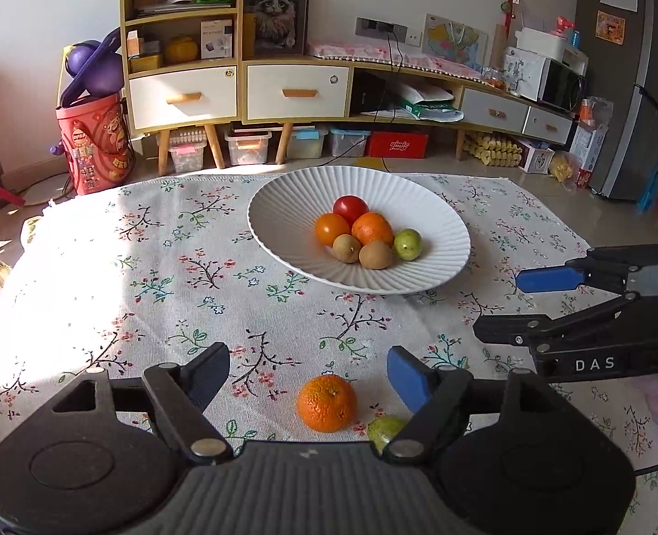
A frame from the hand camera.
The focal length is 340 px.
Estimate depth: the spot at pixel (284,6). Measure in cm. 98.0 cm
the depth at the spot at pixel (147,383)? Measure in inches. 3.2 in
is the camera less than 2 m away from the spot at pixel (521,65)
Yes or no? yes
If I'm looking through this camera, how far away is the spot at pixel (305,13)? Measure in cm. 102.5 cm
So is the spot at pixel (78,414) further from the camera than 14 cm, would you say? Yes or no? no
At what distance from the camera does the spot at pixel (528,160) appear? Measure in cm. 152.3 cm
